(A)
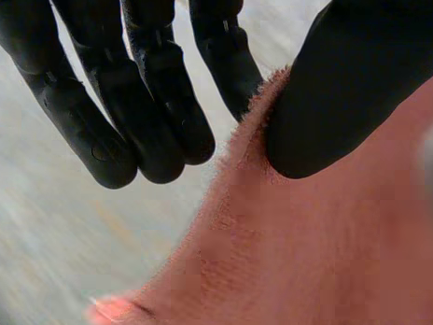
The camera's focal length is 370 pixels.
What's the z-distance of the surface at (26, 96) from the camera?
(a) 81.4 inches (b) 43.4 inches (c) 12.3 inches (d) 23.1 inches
d
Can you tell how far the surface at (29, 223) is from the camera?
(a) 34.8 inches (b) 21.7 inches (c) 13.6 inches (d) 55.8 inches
b
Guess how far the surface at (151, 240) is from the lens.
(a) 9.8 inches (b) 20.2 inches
b
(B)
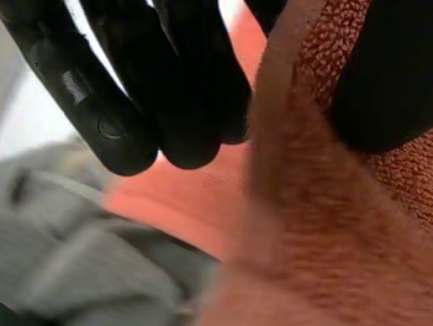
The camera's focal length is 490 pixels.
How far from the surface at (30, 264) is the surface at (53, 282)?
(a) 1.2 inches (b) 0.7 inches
a
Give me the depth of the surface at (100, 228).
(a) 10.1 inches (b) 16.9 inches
a
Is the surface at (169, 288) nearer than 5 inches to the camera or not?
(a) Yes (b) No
b
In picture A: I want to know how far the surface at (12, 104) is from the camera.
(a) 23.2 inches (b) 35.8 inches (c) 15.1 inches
a
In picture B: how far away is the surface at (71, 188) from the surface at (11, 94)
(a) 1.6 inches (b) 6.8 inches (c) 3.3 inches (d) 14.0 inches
d
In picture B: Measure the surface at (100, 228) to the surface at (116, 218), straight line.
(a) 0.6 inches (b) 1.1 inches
b
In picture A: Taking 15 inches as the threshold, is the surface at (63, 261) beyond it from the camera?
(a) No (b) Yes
b
